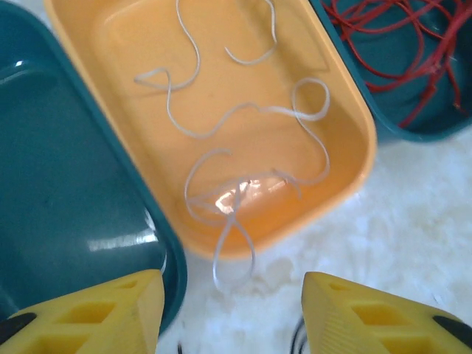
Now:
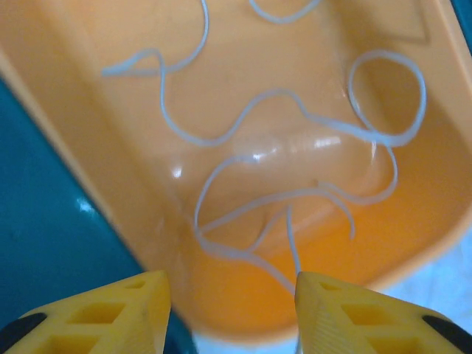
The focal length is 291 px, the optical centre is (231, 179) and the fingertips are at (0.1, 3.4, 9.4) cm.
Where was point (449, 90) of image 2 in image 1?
[344, 96]
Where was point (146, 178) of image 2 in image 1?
[153, 159]
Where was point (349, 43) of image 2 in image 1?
[291, 77]
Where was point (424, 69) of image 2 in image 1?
[330, 86]
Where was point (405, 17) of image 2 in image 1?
[315, 57]
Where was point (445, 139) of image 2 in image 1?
[349, 129]
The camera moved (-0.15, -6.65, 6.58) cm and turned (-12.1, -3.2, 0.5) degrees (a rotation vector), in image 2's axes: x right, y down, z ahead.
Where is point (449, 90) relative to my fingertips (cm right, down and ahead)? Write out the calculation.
Match in image 1: (344, 96)
Lens distortion: small
Corrected for the turn = (344, 96) rotated by (12.1, 3.2, -0.5) degrees = (373, 20)
Parallax in x = 373 - 449 = -76 px
Pixels from centre = 373 - 231 = 142 px
Depth = (focal length * move right - pixels from centre * move ahead) / parallax = (291 * (-0.15) - 142 * 6.58) / (-76) = (-43.65 - 934.36) / (-76) = -978.01 / (-76) = 12.9 cm
Right of the camera = (x - centre x) * depth / focal length = (449 - 231) * 12.9 / 291 = 9.7 cm
Down from the camera = (y - centre y) * depth / focal length = (90 - 179) * 12.9 / 291 = -3.9 cm
From the fingertips = (right, down, depth) - fingertips = (9.7, -3.9, 12.9) - (0.1, 3.4, 9.4) = (9.6, -7.3, 3.5) cm
Would closing now pinch that exact spot? no
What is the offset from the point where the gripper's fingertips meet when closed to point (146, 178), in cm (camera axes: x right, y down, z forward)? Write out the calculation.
Match in image 1: (153, 159)
Lens distortion: small
Corrected for the turn = (153, 159) rotated by (12.1, 3.2, -0.5) degrees = (167, 97)
Parallax in y = 97 - 178 = -81 px
Pixels from centre = 97 - 179 = -82 px
Depth = (focal length * move down - pixels from centre * move ahead) / parallax = (291 * (-6.65) - (-82) * 6.58) / (-81) = (-1935.15 - (-539.56)) / (-81) = -1395.59 / (-81) = 17.2 cm
Right of the camera = (x - centre x) * depth / focal length = (146 - 231) * 17.2 / 291 = -5.0 cm
Down from the camera = (y - centre y) * depth / focal length = (178 - 179) * 17.2 / 291 = -0.1 cm
From the fingertips = (right, down, depth) - fingertips = (-5.0, -0.1, 17.2) - (0.1, 3.4, 9.4) = (-5.1, -3.5, 7.8) cm
Would closing now pinch that exact spot? no
